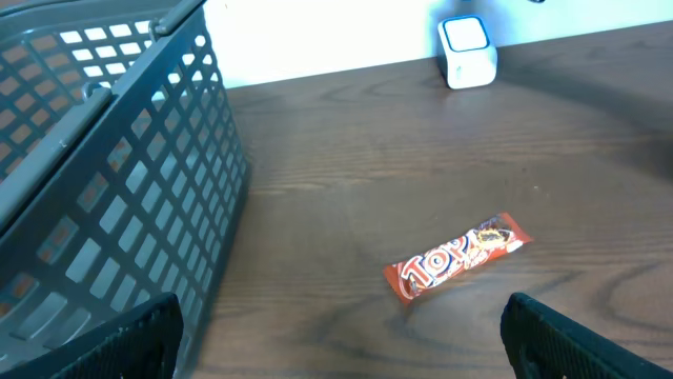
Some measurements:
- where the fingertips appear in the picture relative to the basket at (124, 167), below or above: below
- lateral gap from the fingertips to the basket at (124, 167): left by 151 millimetres
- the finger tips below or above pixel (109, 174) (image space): below
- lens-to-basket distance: 239 millimetres
